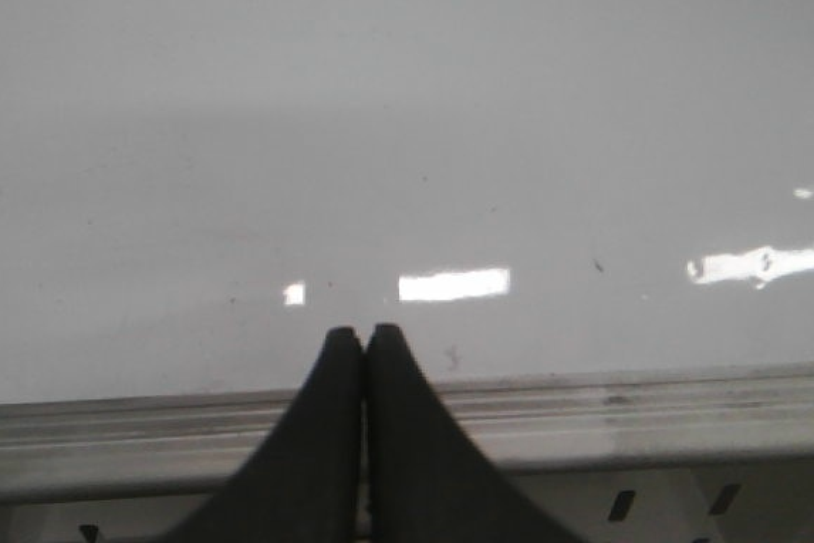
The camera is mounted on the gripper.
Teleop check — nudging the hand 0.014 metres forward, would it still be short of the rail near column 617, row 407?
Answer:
yes
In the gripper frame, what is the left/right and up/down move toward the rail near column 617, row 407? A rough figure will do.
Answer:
0.06 metres to the right; 0.03 metres down
